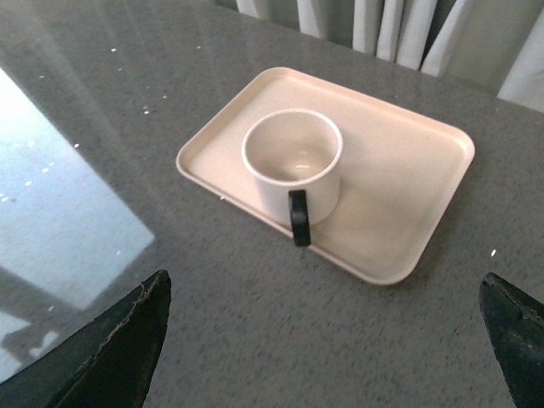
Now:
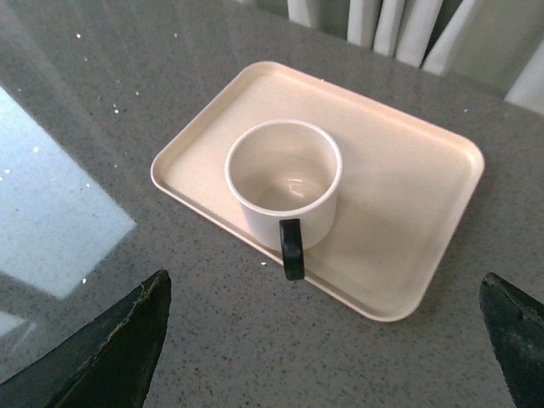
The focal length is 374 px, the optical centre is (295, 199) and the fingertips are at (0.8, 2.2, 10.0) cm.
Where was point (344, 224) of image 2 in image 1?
[347, 204]
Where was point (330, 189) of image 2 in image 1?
[333, 162]
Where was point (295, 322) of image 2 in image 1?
[303, 286]
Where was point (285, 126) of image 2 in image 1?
[294, 115]
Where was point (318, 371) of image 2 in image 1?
[323, 328]
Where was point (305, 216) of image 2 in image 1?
[311, 188]
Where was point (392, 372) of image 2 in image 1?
[389, 329]
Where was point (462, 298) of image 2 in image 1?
[453, 266]
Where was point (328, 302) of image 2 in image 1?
[332, 270]
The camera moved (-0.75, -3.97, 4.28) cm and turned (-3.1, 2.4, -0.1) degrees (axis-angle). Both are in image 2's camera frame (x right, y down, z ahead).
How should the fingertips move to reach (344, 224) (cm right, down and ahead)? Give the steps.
Match in image 1: (347, 204)
Lens distortion: small
Without the rotation = (347, 204) rotated by (3.1, -2.4, 0.1) degrees = (331, 184)
Parallax in y = 184 − 224 = -40 px
Pixels from centre = 184 − 199 = -15 px
Depth = (focal length × move down − pixels from centre × move ahead) / parallax = (374 × (-3.97) − (-15) × 4.28) / (-40) = (-1484.78 − (-64.2)) / (-40) = -1420.58 / (-40) = 35.5 cm
Right of the camera = (x − centre x) × depth / focal length = (344 − 295) × 35.5 / 374 = 4.7 cm
Down from the camera = (y − centre y) × depth / focal length = (224 − 199) × 35.5 / 374 = 2.4 cm
From the fingertips = (right, down, depth) − fingertips = (4.7, 2.4, 35.5) − (0.8, 2.2, 10.0) = (3.9, 0.2, 25.5) cm
Between the fingers? no
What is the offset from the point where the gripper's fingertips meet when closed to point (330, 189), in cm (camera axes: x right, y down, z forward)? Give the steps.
Match in image 1: (333, 162)
Lens distortion: small
Without the rotation = (333, 162) rotated by (3.1, -2.4, 0.1) degrees = (318, 142)
Parallax in y = 142 − 189 = -47 px
Pixels from centre = 142 − 199 = -57 px
Depth = (focal length × move down − pixels from centre × move ahead) / parallax = (374 × (-3.97) − (-57) × 4.28) / (-47) = (-1484.78 − (-243.96)) / (-47) = -1240.82 / (-47) = 26.4 cm
Right of the camera = (x − centre x) × depth / focal length = (330 − 295) × 26.4 / 374 = 2.5 cm
Down from the camera = (y − centre y) × depth / focal length = (189 − 199) × 26.4 / 374 = -0.7 cm
From the fingertips = (right, down, depth) − fingertips = (2.5, -0.7, 26.4) − (0.8, 2.2, 10.0) = (1.7, -2.9, 16.4) cm
Between the fingers? no
